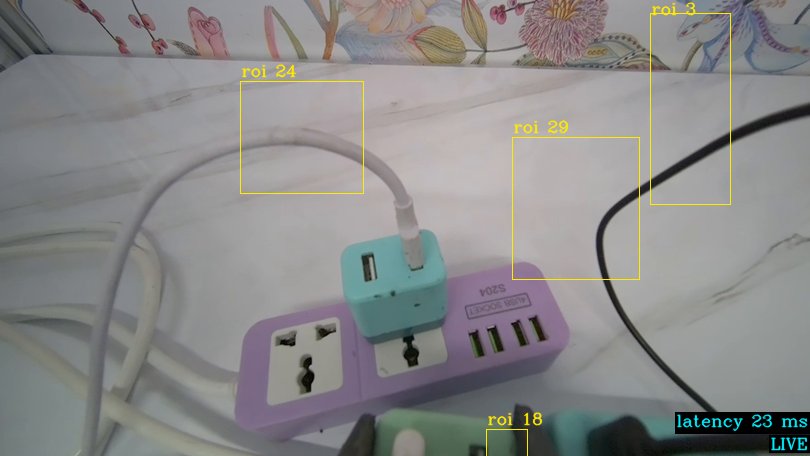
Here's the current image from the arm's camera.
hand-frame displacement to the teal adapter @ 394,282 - left 0.6 in, up 1.1 in, forward 1.6 in
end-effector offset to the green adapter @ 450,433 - right 0.2 in, up 0.4 in, back 0.2 in
